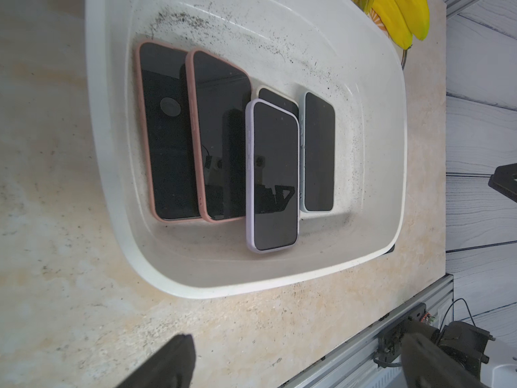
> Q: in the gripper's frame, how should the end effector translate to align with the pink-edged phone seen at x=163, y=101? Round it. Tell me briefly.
Go 10 centimeters to the left and 8 centimeters up.
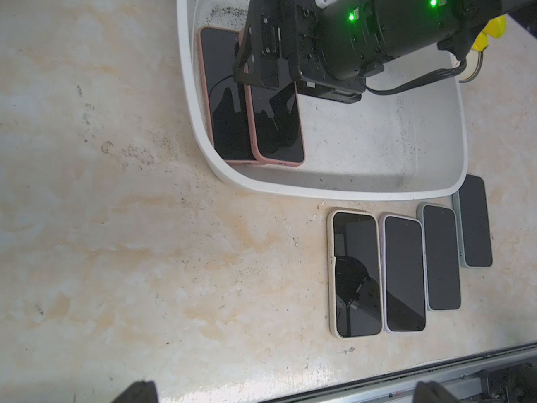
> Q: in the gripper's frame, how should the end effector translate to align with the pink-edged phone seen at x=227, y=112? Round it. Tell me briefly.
Go 5 centimeters to the left and 6 centimeters up.
